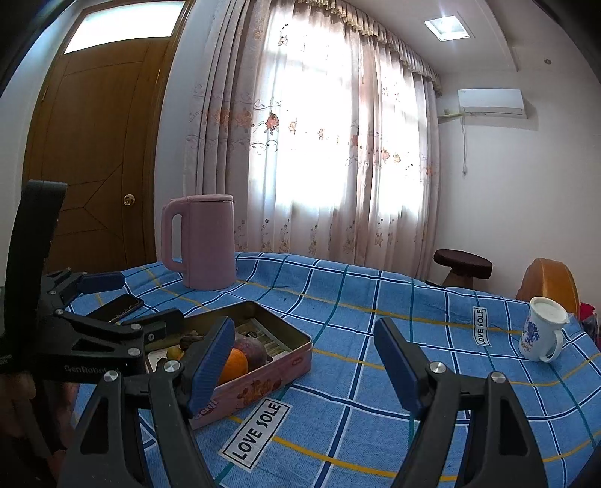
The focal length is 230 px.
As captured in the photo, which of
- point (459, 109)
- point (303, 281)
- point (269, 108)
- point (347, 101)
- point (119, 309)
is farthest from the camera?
point (459, 109)

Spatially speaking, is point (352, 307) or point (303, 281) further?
point (303, 281)

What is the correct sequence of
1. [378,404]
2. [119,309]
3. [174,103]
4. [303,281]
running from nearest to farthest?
1. [378,404]
2. [119,309]
3. [303,281]
4. [174,103]

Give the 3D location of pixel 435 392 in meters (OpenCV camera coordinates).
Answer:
(0.047, 0.047, 0.061)

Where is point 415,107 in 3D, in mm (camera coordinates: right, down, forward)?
(1093, -1475, 1699)

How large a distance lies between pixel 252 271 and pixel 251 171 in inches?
28.42

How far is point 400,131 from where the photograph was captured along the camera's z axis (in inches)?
65.62

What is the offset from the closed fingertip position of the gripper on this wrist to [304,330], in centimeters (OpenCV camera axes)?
(0.0, 8.5, 24.5)

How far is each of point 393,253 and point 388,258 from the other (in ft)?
0.683

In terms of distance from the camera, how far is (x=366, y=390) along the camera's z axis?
0.240 metres

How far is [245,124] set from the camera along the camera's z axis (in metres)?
1.003

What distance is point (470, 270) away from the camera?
1.622 meters

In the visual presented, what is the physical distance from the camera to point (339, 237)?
1.535m

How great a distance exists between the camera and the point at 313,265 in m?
0.544

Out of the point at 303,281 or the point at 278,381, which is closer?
the point at 278,381

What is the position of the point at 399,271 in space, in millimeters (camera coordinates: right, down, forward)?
(933, 131, 2094)

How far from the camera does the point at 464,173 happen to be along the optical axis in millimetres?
1927

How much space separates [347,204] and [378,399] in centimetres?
136.9

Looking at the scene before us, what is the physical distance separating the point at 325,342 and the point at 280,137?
1112mm

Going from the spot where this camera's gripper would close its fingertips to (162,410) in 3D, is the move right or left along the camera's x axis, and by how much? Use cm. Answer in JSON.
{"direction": "left", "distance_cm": 4.5}

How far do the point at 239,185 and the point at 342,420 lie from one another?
1.096 meters

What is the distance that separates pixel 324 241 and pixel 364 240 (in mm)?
340

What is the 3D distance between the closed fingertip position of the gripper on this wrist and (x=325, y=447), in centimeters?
15.0

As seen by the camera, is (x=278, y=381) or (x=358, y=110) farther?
(x=358, y=110)

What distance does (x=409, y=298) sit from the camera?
0.427 m

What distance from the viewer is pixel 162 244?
0.431 metres

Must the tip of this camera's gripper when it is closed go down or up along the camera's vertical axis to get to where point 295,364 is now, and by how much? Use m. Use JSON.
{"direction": "down", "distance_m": 0.091}
